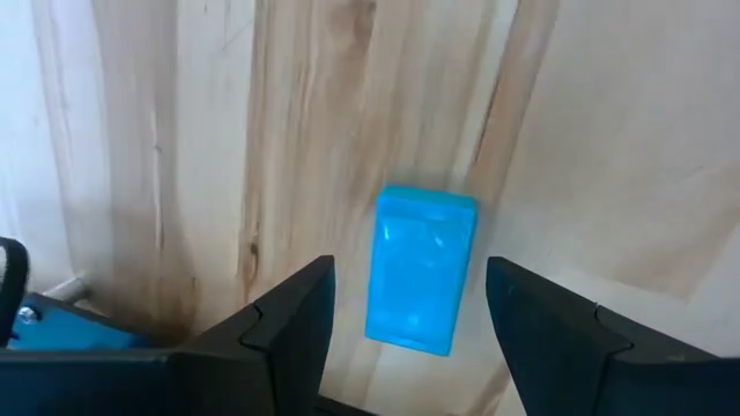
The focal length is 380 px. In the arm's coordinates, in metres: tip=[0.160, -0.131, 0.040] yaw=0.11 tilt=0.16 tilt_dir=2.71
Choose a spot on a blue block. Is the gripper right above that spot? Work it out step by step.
Blue block: pixel (424, 218)
Where the gripper would land: (411, 238)
Gap right in the image ≈ 0.005 m
Gap up in the image ≈ 0.008 m
Image right, in the arm's axes = (cos(yaw), sin(yaw)) = (cos(0.11), sin(0.11)) = (0.994, 0.110)
Image up, in the arm's axes = (-sin(yaw), cos(yaw)) = (-0.110, 0.994)
Move = gap right × image right + gap up × image up = 0.005 × (0.994, 0.110) + 0.008 × (-0.110, 0.994) = (0.004, 0.009) m
New position = tip + move = (0.160, -0.131) + (0.004, 0.009) = (0.164, -0.122) m
Distance to move = √(0.004² + 0.009²) = 0.010 m
Lined up (within 0.02 m)? 0.010 < 0.02, so yes
